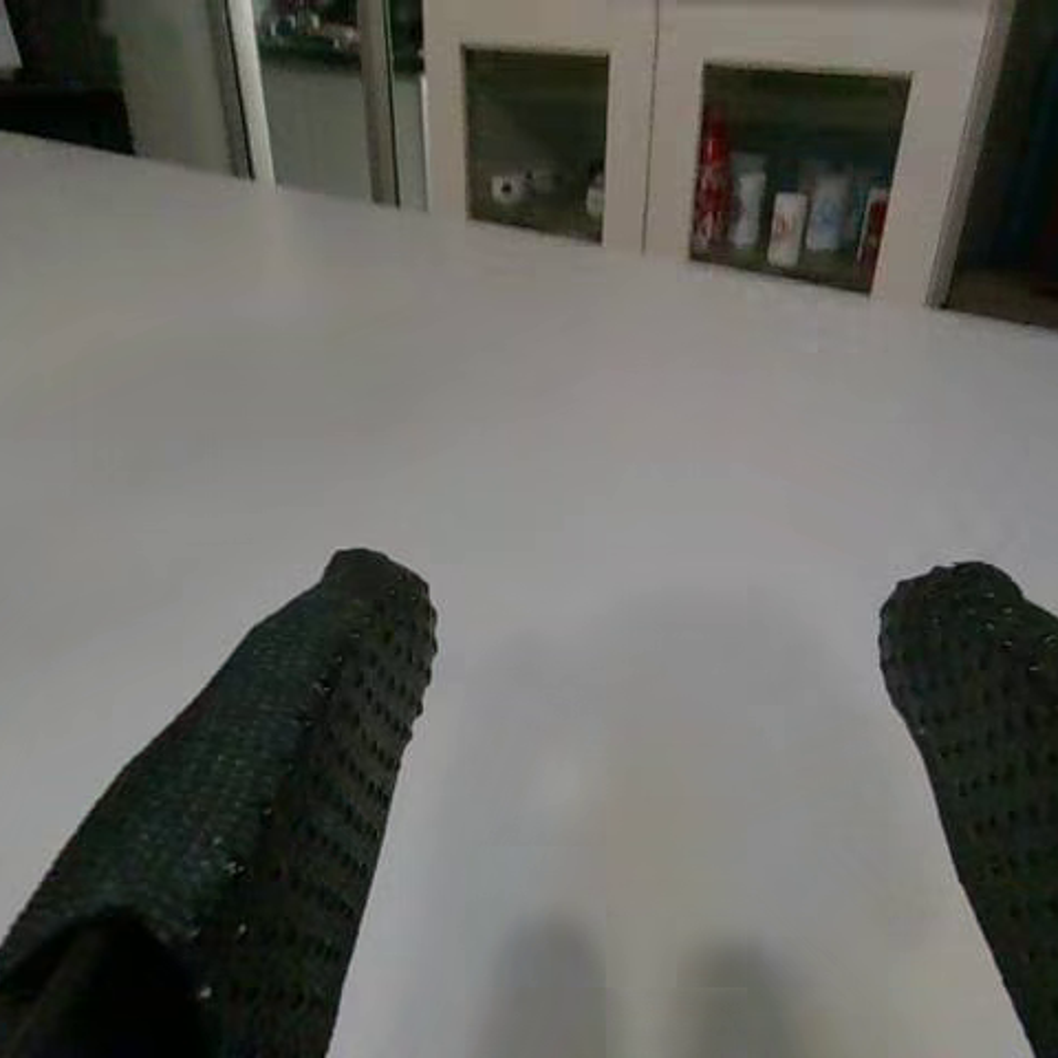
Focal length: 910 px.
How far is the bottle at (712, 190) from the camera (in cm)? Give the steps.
Real size ≈ 16.1 cm
Opposite edges: (708, 250), (718, 110)
Size in pixels = √((718 - 708)² + (250 - 110)²) = 140 px
Distance = focal length · real size / size in pixels = 910 · 16.1 / 140 = 104.7 cm
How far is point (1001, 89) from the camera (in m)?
0.932
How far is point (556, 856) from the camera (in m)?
0.176
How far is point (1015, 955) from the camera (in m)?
0.076
